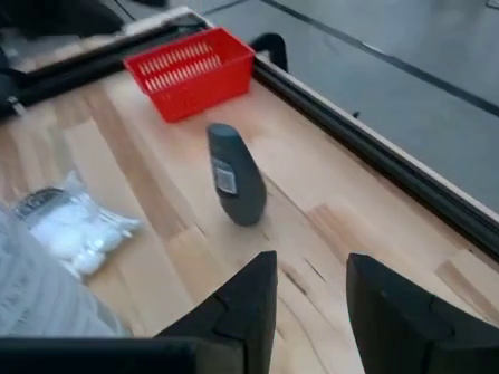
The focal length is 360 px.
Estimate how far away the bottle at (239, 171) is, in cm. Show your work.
Actual span ≈ 3.9 cm
Opposite edges: (213, 180), (255, 166)
Span in pixels = √((255 − 213)² + (180 − 166)²) = 44 px
Depth = focal length × actual span / span in pixels = 360 × 3.9 / 44 = 31.9 cm
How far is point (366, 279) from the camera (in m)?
0.086
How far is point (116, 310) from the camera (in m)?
0.311
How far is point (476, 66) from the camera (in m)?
2.083
